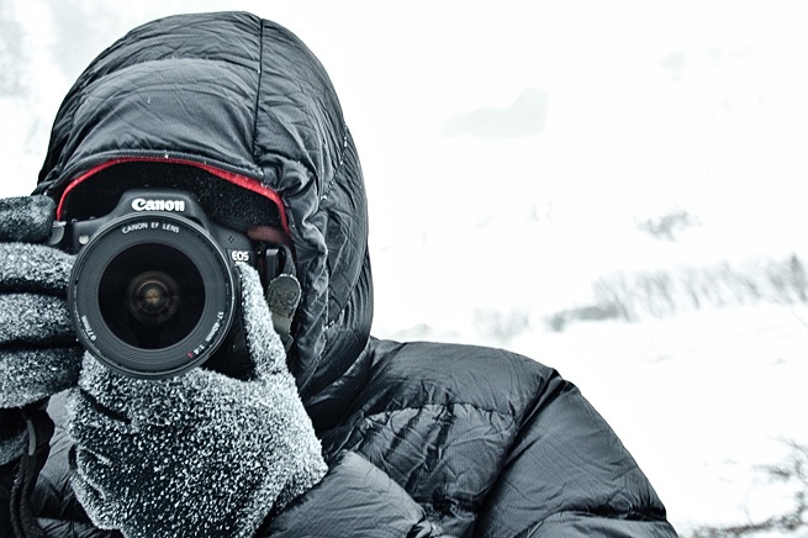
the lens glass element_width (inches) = 2.3
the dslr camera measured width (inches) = 5.5
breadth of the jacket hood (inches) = 9.9
